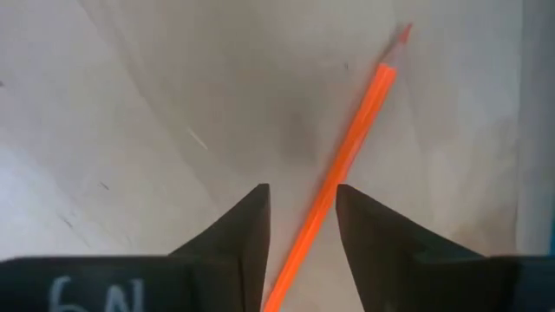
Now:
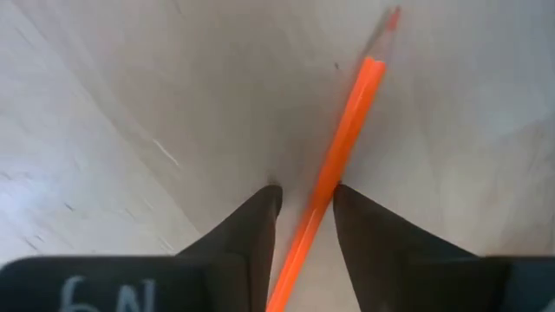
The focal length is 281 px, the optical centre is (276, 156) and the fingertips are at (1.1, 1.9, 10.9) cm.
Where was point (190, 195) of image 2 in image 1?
[214, 177]
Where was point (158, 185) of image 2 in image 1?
[187, 167]
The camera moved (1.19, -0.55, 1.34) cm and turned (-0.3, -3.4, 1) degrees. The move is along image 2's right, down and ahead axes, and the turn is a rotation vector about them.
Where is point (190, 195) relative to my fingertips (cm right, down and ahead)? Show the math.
In image 1: (214, 177)
Lens distortion: small
Without the rotation = (214, 177) rotated by (0.3, 3.4, -1) degrees = (232, 176)
Shift in x = 232 - 190 = 42 px
Pixels from centre = 232 - 276 = -44 px
Depth = (focal length · move right - pixels from centre · move ahead) / shift = (281 · 1.19 - (-44) · 1.34) / 42 = (334.39 - (-58.96)) / 42 = 393.35 / 42 = 9.4 cm
Right of the camera = (x - centre x) · depth / focal length = (190 - 276) · 9.4 / 281 = -2.9 cm
Down from the camera = (y - centre y) · depth / focal length = (195 - 156) · 9.4 / 281 = 1.3 cm
Offset = (right, down, depth) - fingertips = (-2.9, 1.3, 9.4) - (1.1, 1.9, 10.9) = (-4.0, -0.6, -1.5) cm
Between the fingers? maybe
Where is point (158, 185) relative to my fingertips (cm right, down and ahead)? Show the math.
In image 1: (187, 167)
Lens distortion: small
Without the rotation = (187, 167) rotated by (0.3, 3.4, -1) degrees = (205, 167)
Shift in x = 205 - 158 = 47 px
Pixels from centre = 205 - 276 = -71 px
Depth = (focal length · move right - pixels from centre · move ahead) / shift = (281 · 1.19 - (-71) · 1.34) / 47 = (334.39 - (-95.14)) / 47 = 429.53 / 47 = 9.1 cm
Right of the camera = (x - centre x) · depth / focal length = (158 - 276) · 9.1 / 281 = -3.8 cm
Down from the camera = (y - centre y) · depth / focal length = (185 - 156) · 9.1 / 281 = 0.9 cm
Offset = (right, down, depth) - fingertips = (-3.8, 0.9, 9.1) - (1.1, 1.9, 10.9) = (-4.9, -1.0, -1.8) cm
Between the fingers? maybe
